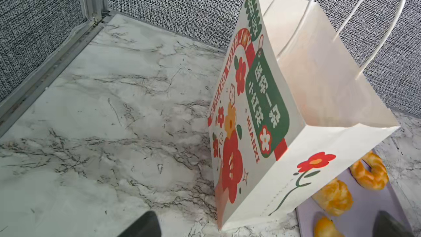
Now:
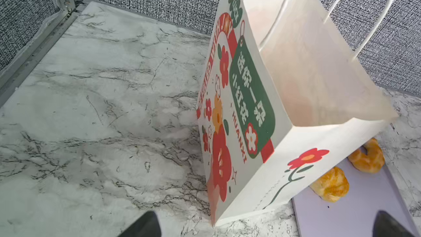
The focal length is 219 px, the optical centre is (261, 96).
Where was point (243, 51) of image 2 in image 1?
[261, 62]
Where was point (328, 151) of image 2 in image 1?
[334, 156]
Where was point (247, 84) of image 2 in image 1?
[263, 91]
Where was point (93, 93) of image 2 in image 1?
[114, 97]
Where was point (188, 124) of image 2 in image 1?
[200, 131]
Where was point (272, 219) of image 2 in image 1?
[276, 228]
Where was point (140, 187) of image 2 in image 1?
[152, 187]
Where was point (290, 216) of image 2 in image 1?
[294, 227]
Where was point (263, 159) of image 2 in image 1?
[276, 157]
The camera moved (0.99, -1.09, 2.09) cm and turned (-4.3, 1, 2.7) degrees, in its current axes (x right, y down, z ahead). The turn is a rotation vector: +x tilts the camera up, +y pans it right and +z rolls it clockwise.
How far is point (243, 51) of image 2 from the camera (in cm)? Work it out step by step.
In image 1: (261, 62)
Lens distortion: small
Without the rotation = (261, 62) rotated by (4.3, -1, -2.7) degrees = (255, 45)
Parallax in x = 255 - 243 = 12 px
Pixels from centre = 255 - 261 = -6 px
Depth = (focal length * move right - pixels from centre * move ahead) / parallax = (219 * 0.99 - (-6) * 2.09) / 12 = (216.81 - (-12.54)) / 12 = 229.35 / 12 = 19.1 cm
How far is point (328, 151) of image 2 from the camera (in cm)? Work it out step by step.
In image 1: (334, 156)
Lens distortion: small, but non-square pixels can throw off triangulation
Depth by eye ≈ 19.9 cm
